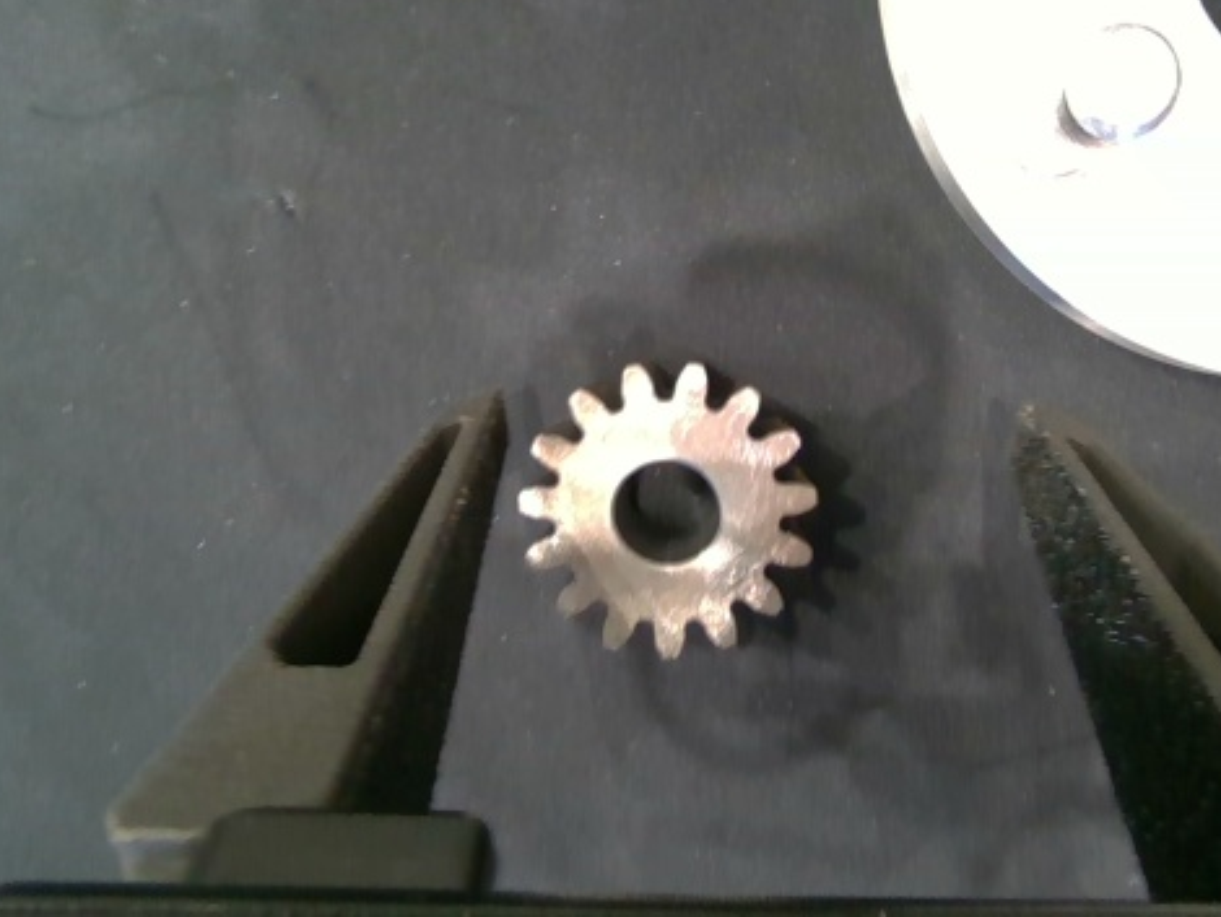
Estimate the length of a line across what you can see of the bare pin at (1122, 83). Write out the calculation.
Real size ~ 1.5 cm
Edges: (1066, 83), (1178, 83)
Apparent size = 1178 - 1066 = 112 px
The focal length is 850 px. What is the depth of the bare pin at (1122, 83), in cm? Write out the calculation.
Depth = focal length * real size / apparent size = 850 * 1.5 / 112 = 11.4 cm
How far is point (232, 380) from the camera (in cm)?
13.9
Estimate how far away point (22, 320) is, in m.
0.14
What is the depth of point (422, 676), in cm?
8.2
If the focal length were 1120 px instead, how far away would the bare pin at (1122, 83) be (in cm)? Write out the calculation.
Depth = focal length * real size / apparent size = 1120 * 1.5 / 112 = 15.0 cm
